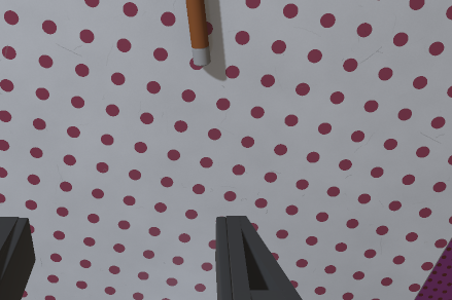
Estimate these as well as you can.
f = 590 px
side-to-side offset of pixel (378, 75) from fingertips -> Right by 128 mm
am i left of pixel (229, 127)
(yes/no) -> Yes
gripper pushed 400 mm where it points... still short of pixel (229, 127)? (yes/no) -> No
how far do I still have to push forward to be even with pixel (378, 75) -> 251 mm
